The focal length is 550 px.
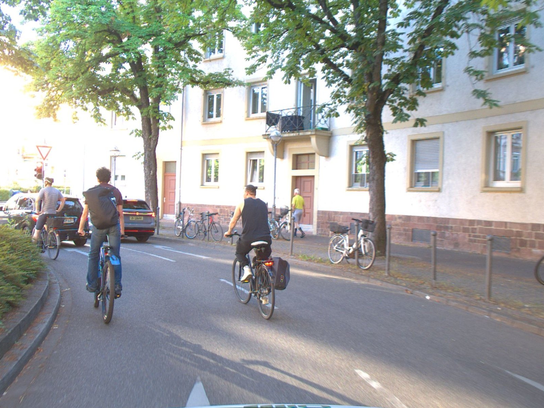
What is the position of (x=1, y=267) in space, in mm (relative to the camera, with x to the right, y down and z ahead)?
(-3387, 756, 6791)

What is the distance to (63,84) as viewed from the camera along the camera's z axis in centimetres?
2505

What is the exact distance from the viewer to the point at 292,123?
22.3m

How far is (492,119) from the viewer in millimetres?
15697

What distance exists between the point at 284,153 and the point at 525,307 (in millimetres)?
16070

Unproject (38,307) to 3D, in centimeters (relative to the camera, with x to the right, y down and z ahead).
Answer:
(-278, 118, 648)

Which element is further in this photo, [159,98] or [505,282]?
[159,98]

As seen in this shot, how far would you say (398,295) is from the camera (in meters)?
9.52

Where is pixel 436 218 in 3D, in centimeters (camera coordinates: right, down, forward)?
(517, 42, 1744)

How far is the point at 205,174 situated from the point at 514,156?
1576 centimetres

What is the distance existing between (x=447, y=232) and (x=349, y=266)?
5.55 metres

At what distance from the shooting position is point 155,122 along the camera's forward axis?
24053 mm

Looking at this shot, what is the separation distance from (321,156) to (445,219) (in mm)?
6468

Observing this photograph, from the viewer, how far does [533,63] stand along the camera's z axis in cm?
1450

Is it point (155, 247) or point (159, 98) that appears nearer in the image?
point (155, 247)

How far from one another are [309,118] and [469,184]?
9286mm

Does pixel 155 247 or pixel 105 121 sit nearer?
pixel 155 247

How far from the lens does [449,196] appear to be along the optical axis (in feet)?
56.0

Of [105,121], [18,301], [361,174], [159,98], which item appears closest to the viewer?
[18,301]

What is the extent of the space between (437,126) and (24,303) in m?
14.3

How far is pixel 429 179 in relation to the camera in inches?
710

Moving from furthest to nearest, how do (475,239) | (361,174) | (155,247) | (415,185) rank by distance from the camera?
(361,174) > (415,185) > (155,247) > (475,239)

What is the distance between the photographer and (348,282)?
431 inches
